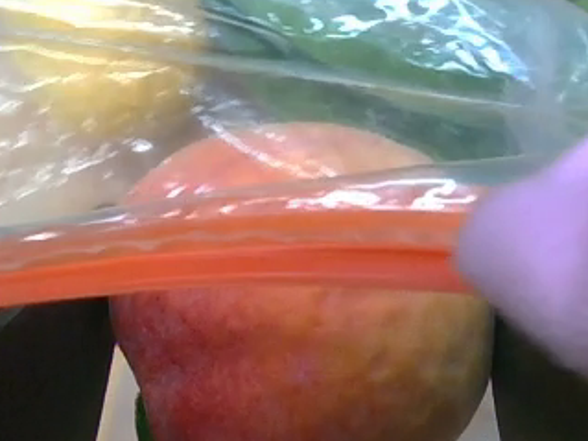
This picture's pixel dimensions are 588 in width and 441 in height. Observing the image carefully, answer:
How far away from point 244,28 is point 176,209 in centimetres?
7.9

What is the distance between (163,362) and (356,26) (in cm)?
9.9

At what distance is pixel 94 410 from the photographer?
0.133 metres

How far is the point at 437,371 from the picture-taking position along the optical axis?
11.1 cm

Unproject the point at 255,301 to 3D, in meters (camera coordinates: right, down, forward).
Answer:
(-0.006, 0.012, 0.109)

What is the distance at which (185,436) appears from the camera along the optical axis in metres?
0.113

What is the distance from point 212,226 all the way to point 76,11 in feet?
0.325

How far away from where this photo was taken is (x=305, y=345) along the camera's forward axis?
10.7 cm

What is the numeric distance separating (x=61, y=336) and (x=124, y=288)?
13 mm

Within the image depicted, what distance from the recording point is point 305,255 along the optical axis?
108 mm

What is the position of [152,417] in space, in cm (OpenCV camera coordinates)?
(-2.2, 3.1, 11.8)

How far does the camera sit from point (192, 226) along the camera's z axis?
0.362ft

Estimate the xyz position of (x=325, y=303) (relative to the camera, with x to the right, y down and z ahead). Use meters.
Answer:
(0.005, 0.012, 0.108)

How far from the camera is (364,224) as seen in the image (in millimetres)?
109

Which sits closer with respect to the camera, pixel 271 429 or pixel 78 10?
pixel 271 429

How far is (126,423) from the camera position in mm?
235

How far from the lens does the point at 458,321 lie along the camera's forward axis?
0.114 metres

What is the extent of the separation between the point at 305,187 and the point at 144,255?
26mm
